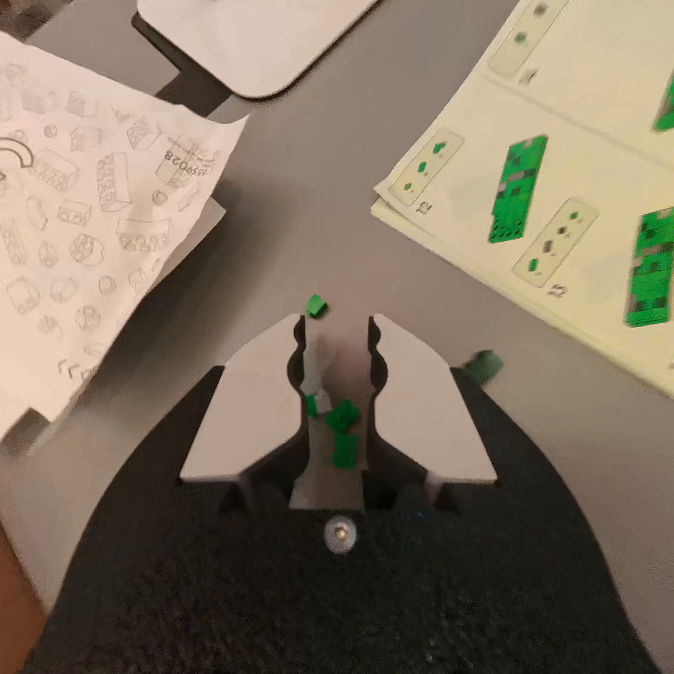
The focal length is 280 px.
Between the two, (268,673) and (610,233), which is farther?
(610,233)

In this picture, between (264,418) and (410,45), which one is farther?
(410,45)

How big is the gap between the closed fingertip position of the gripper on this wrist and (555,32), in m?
0.202

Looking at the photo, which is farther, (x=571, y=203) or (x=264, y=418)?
(x=571, y=203)

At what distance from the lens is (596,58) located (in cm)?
15.3

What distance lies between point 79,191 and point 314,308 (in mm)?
132

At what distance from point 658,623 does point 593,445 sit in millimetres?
72

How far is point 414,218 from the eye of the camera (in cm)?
16.4

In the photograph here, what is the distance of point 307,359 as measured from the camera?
0.524ft

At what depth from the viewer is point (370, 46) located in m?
0.191

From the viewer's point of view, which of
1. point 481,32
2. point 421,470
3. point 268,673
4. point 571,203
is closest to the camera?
point 268,673

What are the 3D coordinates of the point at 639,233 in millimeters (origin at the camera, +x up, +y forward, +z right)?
(54, 146, 156)

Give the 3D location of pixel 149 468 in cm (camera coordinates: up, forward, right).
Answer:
(-2.9, 6.3, -4.2)

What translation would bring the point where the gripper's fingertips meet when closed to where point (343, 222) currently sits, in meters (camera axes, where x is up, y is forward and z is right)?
(0.060, 0.027, 0.003)

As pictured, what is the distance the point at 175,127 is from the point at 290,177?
65mm

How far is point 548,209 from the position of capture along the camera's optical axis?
15.4cm

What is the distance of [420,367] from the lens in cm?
9.4

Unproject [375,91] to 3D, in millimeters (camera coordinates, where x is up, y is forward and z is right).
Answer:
(160, 185, 25)

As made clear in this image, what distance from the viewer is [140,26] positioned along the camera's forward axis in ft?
0.732

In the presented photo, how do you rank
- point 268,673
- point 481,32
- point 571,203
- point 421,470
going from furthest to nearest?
1. point 481,32
2. point 571,203
3. point 421,470
4. point 268,673

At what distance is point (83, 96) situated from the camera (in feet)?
0.504

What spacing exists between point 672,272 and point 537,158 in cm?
8.9

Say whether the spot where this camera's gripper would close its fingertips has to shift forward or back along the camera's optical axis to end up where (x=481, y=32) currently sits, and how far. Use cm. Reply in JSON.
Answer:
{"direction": "forward", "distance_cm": 3.7}

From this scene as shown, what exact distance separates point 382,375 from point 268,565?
62 millimetres

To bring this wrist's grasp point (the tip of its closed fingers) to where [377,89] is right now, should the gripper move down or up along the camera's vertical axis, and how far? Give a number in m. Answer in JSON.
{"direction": "up", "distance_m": 0.153}

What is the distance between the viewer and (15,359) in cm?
14.9

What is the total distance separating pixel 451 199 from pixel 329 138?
8.9cm
